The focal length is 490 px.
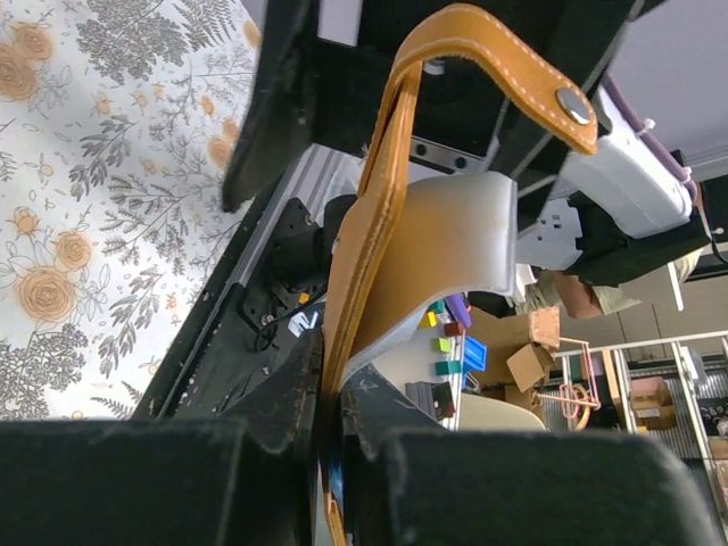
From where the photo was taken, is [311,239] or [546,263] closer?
[546,263]

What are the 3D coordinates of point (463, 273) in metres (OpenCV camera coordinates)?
(0.019, 0.000, 0.098)

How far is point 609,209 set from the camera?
0.428m

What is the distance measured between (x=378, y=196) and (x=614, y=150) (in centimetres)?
32.0

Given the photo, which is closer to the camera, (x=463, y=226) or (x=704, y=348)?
(x=463, y=226)

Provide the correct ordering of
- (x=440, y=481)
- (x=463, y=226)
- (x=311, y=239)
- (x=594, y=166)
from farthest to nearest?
1. (x=311, y=239)
2. (x=594, y=166)
3. (x=463, y=226)
4. (x=440, y=481)

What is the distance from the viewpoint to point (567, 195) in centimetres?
50.7

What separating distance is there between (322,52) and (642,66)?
61.6cm

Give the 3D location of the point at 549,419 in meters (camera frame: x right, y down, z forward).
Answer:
(1.411, 1.115, 3.785)

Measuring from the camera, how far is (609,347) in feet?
13.665

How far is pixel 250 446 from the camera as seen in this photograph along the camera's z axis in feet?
0.130

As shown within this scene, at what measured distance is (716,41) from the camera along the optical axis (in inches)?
24.92

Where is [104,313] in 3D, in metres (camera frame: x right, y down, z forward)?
(-0.207, 0.032, 0.375)

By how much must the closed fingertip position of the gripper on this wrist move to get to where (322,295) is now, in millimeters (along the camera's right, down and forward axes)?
(-41, 7, 457)

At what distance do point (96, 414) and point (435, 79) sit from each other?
0.329 meters

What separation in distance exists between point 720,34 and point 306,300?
0.605 metres

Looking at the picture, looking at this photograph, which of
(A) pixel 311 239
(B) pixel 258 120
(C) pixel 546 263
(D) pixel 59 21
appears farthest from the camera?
(A) pixel 311 239

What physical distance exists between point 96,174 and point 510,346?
10.856ft

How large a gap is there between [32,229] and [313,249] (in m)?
0.271

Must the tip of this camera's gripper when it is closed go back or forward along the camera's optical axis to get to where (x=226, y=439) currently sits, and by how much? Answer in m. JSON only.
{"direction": "back", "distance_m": 0.114}

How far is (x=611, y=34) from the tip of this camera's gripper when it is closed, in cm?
13.6

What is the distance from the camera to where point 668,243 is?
451 mm

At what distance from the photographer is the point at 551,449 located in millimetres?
34

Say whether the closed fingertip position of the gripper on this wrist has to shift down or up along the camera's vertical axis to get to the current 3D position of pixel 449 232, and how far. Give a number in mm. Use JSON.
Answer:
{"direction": "up", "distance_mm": 29}

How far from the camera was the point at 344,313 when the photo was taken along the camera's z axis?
0.103 metres

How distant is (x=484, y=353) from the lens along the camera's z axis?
8.052 ft
